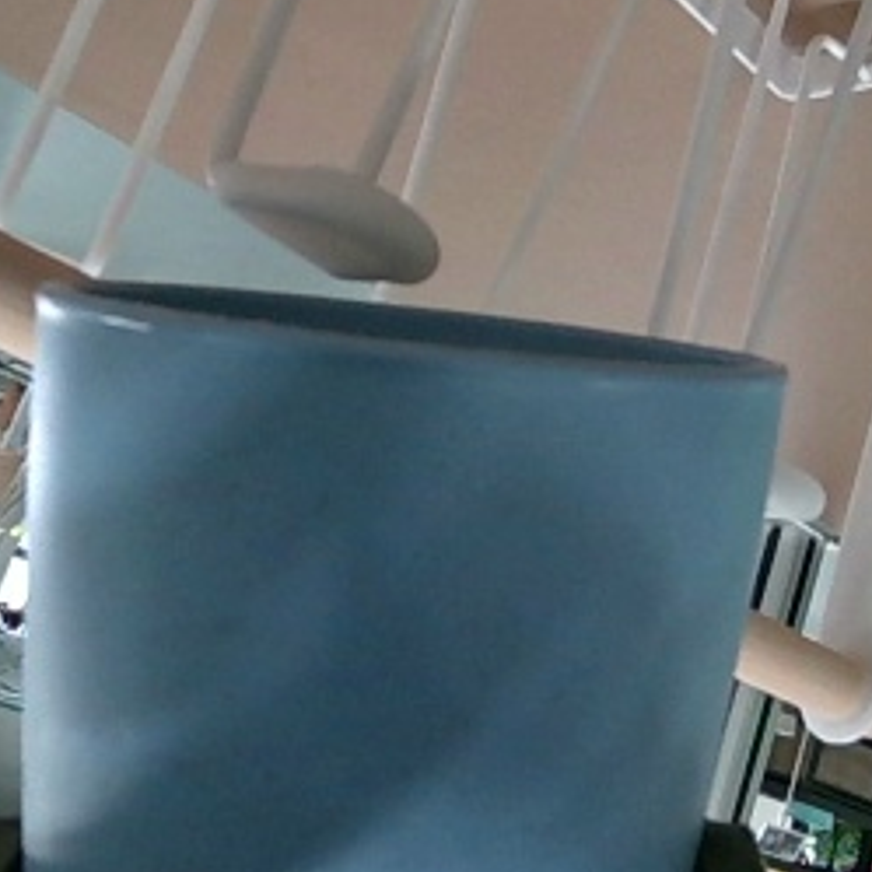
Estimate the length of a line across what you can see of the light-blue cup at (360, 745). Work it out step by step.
Real size ≈ 6.1 cm
Opposite edges: (27, 724), (712, 769)
Size in pixels = √((712 − 27)² + (769 − 724)²) = 686 px
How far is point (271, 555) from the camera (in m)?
0.102
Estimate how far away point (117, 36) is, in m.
0.533
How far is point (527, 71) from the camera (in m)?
0.447
